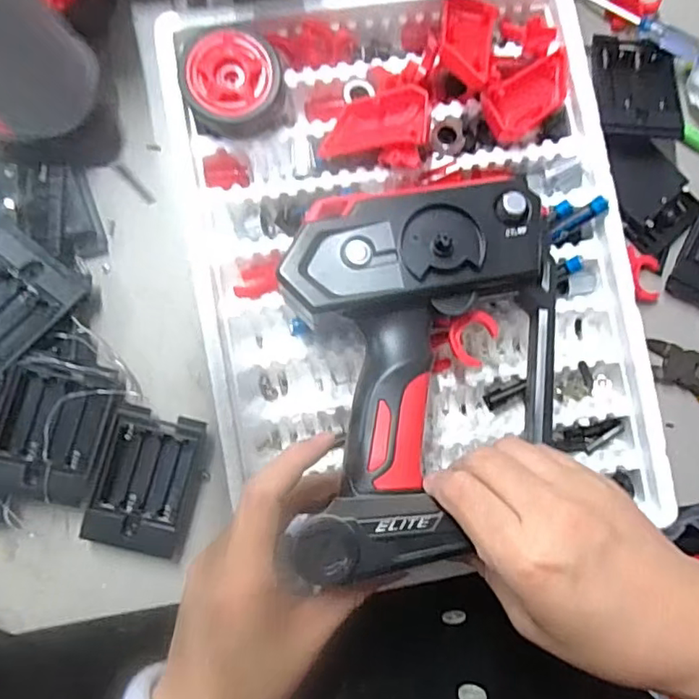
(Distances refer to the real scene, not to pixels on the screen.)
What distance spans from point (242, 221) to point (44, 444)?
0.175m

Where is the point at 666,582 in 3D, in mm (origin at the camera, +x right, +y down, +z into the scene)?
(126, 93, 211)

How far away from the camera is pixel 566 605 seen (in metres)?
0.206

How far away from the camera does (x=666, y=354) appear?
0.362 meters

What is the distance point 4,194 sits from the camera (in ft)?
1.183

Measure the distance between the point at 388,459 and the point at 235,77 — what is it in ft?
0.770

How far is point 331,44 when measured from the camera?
36.7 centimetres

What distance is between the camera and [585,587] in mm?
206

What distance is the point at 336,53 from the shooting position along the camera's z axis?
368mm

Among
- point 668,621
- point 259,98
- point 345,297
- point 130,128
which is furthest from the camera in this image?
point 130,128

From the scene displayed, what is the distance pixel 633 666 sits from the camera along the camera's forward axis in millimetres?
201

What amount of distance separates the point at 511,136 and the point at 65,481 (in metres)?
0.336

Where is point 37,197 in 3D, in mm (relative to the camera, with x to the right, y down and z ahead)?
(-182, -88, 368)

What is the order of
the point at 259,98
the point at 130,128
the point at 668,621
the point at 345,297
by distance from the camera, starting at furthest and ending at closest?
the point at 130,128, the point at 259,98, the point at 345,297, the point at 668,621

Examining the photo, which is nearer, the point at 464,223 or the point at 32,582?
the point at 464,223

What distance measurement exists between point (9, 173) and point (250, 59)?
0.508ft

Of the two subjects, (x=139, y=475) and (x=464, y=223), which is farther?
(x=139, y=475)

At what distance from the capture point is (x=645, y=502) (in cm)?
32.4

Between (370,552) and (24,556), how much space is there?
233 millimetres

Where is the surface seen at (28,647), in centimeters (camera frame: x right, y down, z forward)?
(-36.0, 33.9, 67.3)

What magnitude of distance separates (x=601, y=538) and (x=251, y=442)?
199 mm

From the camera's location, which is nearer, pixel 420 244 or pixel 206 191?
pixel 420 244

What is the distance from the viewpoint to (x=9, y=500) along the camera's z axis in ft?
1.138
